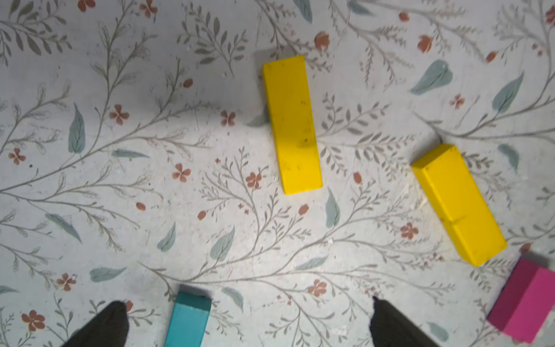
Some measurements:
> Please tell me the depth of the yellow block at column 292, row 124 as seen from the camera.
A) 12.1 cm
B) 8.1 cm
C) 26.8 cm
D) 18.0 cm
D)
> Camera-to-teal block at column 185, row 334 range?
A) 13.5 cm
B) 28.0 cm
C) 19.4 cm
C)
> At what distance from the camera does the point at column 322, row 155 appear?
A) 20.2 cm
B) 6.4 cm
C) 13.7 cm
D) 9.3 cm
A)
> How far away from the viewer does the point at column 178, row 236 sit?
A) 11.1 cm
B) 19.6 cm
B)
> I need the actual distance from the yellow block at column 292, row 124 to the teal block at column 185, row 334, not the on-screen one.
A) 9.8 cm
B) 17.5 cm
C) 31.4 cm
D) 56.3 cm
B)
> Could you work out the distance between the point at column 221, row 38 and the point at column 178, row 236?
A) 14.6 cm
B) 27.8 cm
A)
